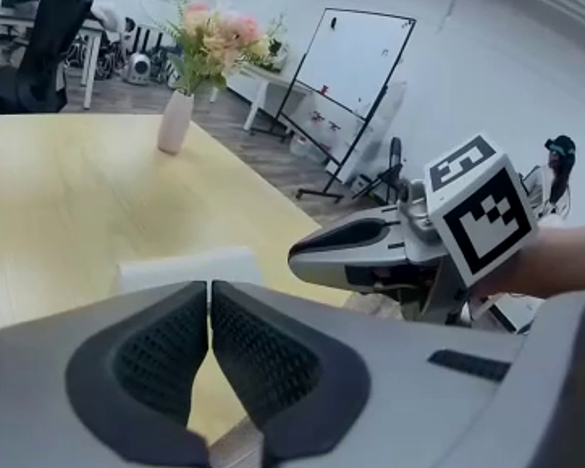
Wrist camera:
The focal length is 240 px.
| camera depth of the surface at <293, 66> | 3.4 meters |
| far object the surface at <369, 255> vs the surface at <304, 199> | The surface at <304, 199> |
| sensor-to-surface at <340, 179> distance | 3.3 meters |
